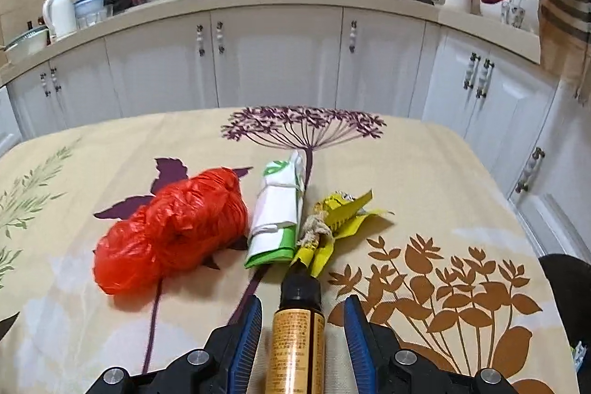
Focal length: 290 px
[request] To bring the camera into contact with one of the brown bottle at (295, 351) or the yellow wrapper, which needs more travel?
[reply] The yellow wrapper.
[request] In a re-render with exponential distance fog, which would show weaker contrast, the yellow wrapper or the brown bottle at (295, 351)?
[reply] The yellow wrapper.
